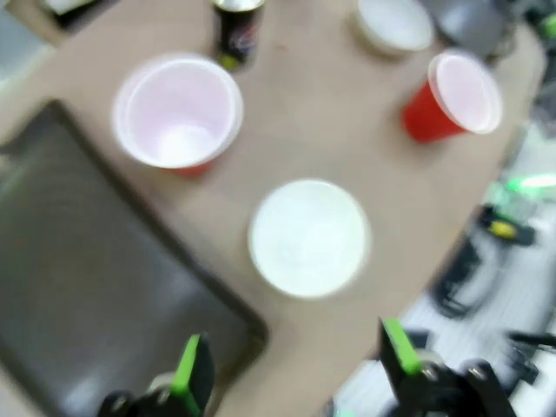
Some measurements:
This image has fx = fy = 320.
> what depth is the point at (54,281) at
Approximately 267 mm
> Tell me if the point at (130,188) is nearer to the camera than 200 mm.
Nope
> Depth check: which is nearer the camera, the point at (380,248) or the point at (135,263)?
The point at (135,263)
